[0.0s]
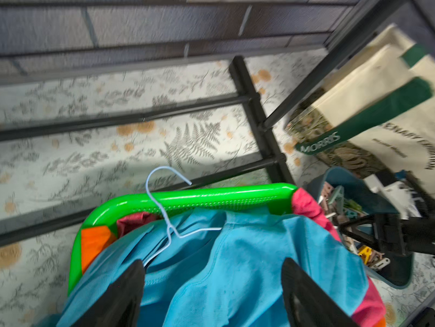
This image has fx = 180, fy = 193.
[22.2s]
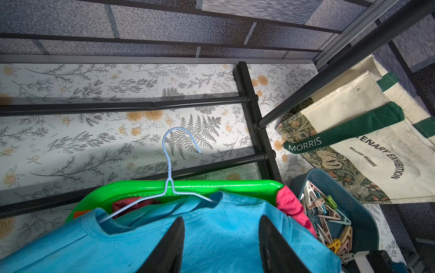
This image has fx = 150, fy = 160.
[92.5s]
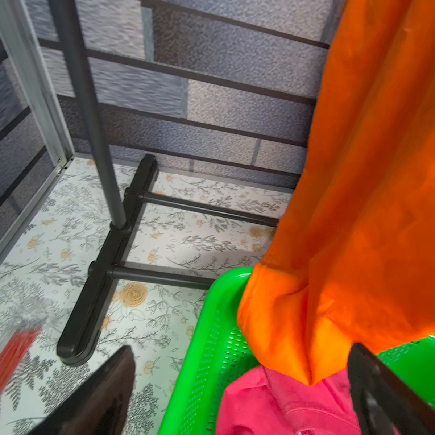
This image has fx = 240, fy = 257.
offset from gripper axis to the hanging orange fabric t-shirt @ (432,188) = 12.0 cm to the right / 3.4 cm up.
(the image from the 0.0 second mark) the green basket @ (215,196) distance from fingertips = 19.5 cm.
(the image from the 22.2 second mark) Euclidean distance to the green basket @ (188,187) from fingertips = 16.5 cm.
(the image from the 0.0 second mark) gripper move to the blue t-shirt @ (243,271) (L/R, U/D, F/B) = 4.7 cm to the right / 15.6 cm down / 10.2 cm forward.
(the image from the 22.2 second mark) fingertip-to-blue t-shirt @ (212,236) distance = 18.4 cm.
